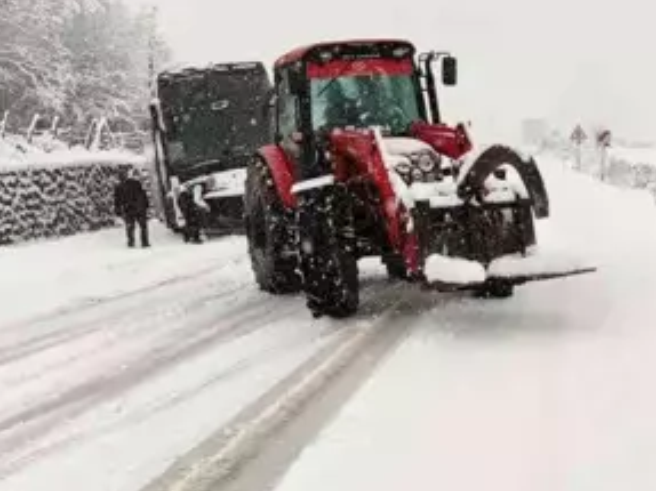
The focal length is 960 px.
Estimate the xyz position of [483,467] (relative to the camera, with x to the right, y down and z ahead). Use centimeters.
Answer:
(65, 93, 405)

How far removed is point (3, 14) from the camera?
26.4 meters

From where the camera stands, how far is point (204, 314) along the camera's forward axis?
29.3ft

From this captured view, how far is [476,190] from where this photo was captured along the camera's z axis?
7.42m

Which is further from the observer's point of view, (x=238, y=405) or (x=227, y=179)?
(x=227, y=179)

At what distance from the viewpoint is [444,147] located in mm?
8684

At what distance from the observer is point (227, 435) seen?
474 cm

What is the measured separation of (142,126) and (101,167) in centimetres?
1045

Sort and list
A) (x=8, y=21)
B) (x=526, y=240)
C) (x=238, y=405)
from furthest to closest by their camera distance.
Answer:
(x=8, y=21)
(x=526, y=240)
(x=238, y=405)

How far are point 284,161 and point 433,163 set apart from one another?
194 centimetres

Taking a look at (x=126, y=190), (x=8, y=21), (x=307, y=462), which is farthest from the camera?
(x=8, y=21)

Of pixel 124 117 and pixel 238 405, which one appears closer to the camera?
pixel 238 405

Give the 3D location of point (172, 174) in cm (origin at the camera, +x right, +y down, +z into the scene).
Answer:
(-295, -136, 1831)

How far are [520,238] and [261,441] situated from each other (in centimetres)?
351

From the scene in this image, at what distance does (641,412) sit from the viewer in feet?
15.7

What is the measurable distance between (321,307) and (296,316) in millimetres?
465

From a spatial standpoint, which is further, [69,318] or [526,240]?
[69,318]

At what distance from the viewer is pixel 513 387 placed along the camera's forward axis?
18.0ft

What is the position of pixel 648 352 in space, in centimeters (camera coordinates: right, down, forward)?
(207, 69, 619)

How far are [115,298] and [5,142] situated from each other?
11548mm

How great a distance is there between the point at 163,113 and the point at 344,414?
557 inches

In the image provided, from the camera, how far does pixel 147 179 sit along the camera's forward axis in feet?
81.3

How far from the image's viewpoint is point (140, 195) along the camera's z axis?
17.4 m
